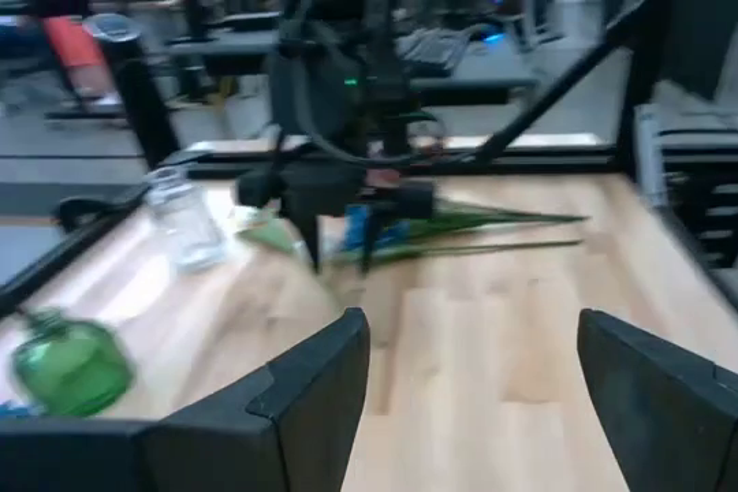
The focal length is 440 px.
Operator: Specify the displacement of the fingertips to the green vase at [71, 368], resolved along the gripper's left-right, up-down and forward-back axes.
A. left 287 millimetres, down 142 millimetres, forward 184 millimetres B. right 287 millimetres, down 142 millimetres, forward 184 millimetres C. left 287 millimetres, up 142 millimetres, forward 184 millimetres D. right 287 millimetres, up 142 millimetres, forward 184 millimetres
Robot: A
